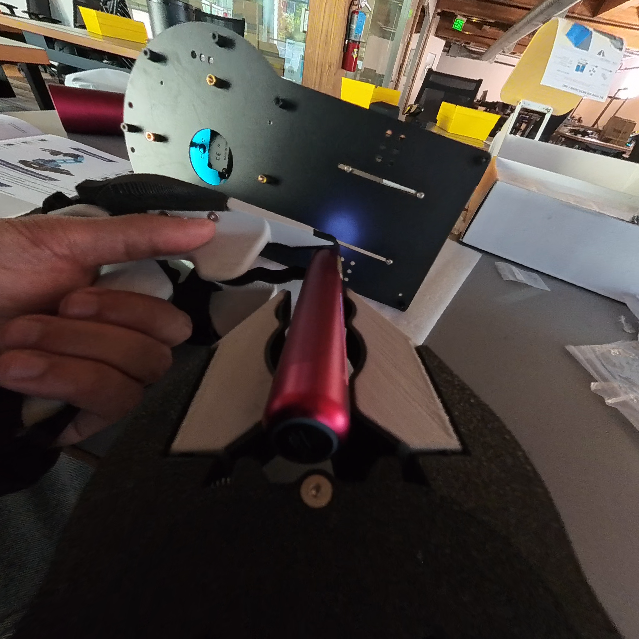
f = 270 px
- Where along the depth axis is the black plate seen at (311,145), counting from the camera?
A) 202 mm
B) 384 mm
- A
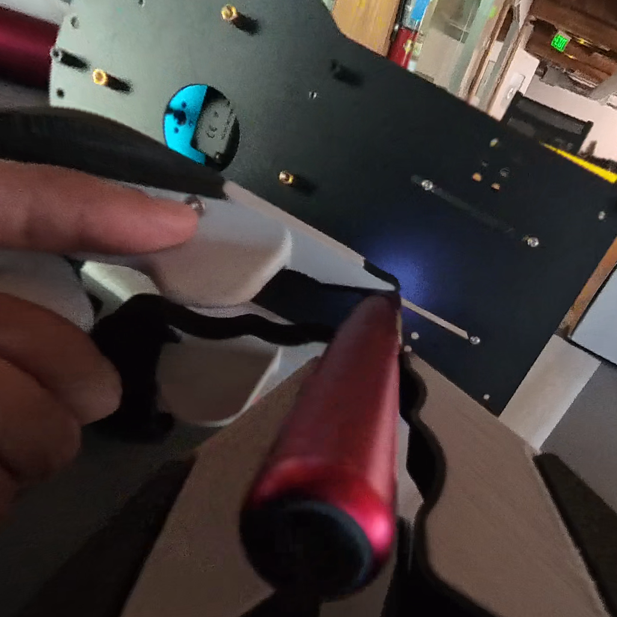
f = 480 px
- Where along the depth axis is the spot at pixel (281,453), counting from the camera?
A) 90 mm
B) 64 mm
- B
